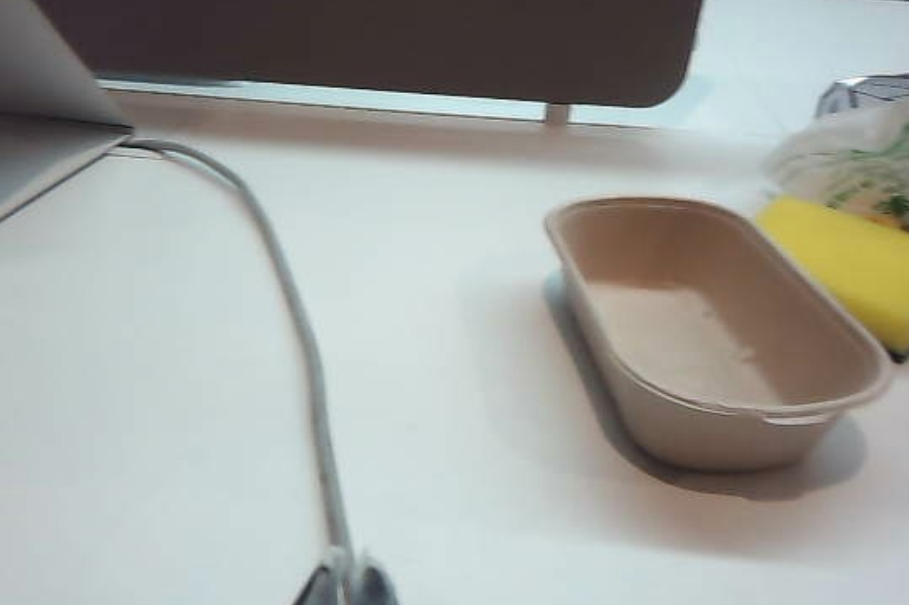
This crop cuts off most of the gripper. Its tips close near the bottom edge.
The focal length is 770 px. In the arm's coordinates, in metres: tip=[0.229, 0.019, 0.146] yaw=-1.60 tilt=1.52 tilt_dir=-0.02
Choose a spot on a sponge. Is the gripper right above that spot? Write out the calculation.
Sponge: pixel (860, 265)
Going straight down, the gripper lands: below the image
Gap right in the image: about 0.251 m
Gap up in the image: about 0.306 m
Image right, in the arm's axes = (cos(yaw), sin(yaw)) = (cos(-1.60), sin(-1.60)) = (-0.029, -1.000)
Image up, in the arm's axes = (-sin(yaw), cos(yaw)) = (1.000, -0.029)
Move = gap right * image right + gap up * image up = 0.251 * (-0.029, -1.000) + 0.306 * (1.000, -0.029) = (0.299, -0.260) m
Goal = tip + move = (0.229, 0.019) + (0.299, -0.260) = (0.528, -0.241) m
Length of the move = sqrt(0.299^2 + (-0.260)^2) = 0.396 m
Lined up (within 0.02 m)? 0.396 >= 0.02, so no
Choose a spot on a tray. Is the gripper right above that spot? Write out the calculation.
Tray: pixel (709, 327)
Going straight down, the gripper lands: below the image
Gap right in the image: about 0.163 m
Gap up in the image: about 0.282 m
Image right, in the arm's axes = (cos(yaw), sin(yaw)) = (cos(-1.60), sin(-1.60)) = (-0.029, -1.000)
Image up, in the arm's axes = (-sin(yaw), cos(yaw)) = (1.000, -0.029)
Move = gap right * image right + gap up * image up = 0.163 * (-0.029, -1.000) + 0.282 * (1.000, -0.029) = (0.277, -0.171) m
Goal = tip + move = (0.229, 0.019) + (0.277, -0.171) = (0.506, -0.152) m
Length of the move = sqrt(0.277^2 + (-0.171)^2) = 0.326 m
Lined up (within 0.02 m)? 0.326 >= 0.02, so no
